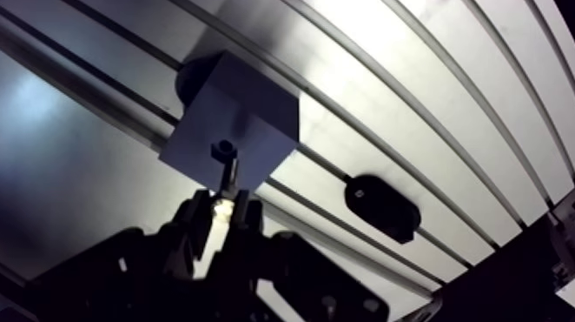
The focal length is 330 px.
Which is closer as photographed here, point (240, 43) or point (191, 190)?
point (240, 43)

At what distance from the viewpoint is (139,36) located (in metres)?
0.256

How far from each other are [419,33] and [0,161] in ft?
1.631

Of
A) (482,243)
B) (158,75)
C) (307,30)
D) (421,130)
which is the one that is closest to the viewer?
(307,30)

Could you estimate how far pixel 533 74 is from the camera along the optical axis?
248mm

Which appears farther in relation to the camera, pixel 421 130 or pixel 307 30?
pixel 421 130

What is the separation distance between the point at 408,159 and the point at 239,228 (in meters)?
0.227

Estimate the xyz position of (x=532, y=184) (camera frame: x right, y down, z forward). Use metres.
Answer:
(0.299, 0.026, 0.325)

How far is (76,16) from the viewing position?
231mm

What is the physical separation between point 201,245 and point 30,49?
0.919 feet

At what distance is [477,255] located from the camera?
401mm

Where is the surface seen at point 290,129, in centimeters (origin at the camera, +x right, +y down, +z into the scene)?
(0.2, -2.2, 23.0)

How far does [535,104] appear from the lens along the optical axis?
0.893 feet

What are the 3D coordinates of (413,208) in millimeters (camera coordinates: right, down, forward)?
(136, 51, 340)

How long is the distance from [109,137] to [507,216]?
1.547ft

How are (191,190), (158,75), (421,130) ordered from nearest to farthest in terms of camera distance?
(158,75), (421,130), (191,190)

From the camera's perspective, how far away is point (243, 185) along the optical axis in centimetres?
24.4

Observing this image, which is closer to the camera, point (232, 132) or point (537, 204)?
point (232, 132)

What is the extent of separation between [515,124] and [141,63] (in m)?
0.363

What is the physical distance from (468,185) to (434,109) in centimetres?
11.1

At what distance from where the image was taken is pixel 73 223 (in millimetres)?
370

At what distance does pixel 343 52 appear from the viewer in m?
0.254

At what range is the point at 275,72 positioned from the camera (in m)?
0.266
